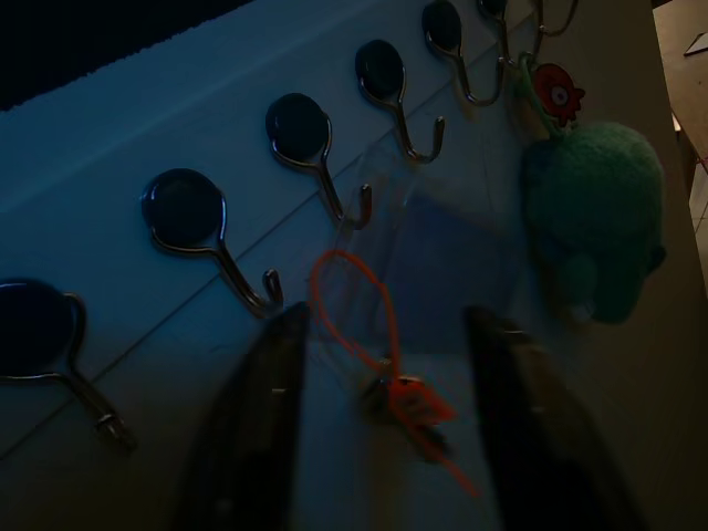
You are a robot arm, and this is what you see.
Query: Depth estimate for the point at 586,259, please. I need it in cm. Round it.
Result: 20 centimetres
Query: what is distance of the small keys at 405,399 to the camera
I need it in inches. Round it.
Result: 5 inches
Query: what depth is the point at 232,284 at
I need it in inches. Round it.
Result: 4 inches
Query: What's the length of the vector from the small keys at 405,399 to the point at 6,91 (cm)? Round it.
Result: 13 centimetres
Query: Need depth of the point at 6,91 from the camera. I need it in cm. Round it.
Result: 9 centimetres
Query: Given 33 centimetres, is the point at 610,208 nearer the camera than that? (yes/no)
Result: yes
